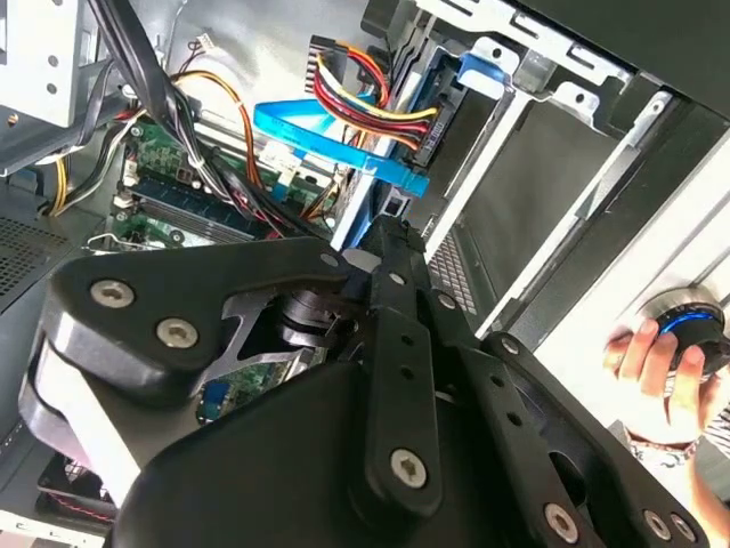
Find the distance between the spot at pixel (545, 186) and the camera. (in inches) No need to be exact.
~10 in

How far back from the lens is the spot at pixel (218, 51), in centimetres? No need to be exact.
~30 cm

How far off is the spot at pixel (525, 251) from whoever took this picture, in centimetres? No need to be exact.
~25 cm

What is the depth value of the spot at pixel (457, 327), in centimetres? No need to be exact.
~12 cm

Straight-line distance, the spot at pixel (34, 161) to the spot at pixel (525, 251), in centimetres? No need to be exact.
~25 cm

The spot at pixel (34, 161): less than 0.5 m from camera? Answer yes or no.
yes

